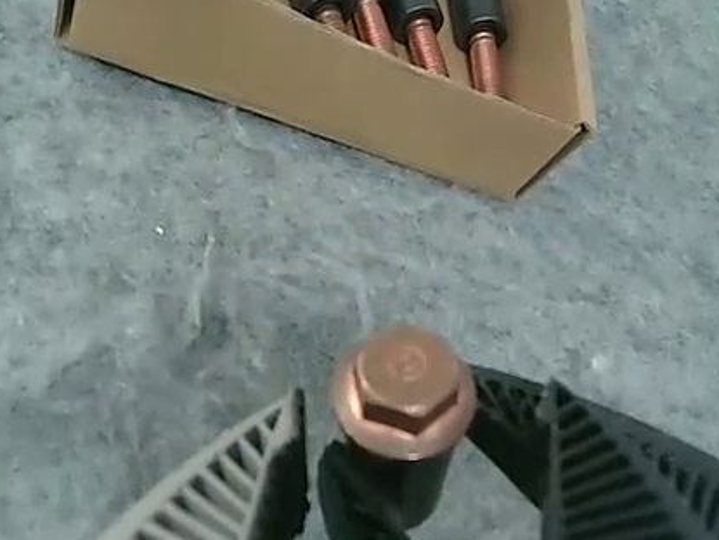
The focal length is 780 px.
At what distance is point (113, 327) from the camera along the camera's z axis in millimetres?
221

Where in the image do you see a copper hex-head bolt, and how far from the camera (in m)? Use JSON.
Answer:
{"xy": [399, 392], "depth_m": 0.117}

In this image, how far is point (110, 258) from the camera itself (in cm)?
22.9

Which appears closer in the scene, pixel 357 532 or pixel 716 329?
pixel 357 532

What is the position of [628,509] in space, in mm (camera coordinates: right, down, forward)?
(34, 30, 95)

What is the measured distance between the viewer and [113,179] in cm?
24.3

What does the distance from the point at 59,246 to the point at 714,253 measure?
10.61 inches

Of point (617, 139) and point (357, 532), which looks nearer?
point (357, 532)

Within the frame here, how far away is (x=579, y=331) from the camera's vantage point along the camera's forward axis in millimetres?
290

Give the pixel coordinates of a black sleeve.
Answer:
[399,490]

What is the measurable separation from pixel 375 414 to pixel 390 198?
176mm

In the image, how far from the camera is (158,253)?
0.779 feet

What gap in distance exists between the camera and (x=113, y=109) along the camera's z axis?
256mm

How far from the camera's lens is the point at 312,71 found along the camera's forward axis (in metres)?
0.261

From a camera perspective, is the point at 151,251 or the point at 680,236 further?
the point at 680,236

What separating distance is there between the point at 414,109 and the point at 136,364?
0.127 meters

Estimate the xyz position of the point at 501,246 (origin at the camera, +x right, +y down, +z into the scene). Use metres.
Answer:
(0.054, -0.009, 0.296)

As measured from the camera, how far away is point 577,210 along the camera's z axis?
1.060ft

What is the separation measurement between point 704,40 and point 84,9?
32.0 centimetres
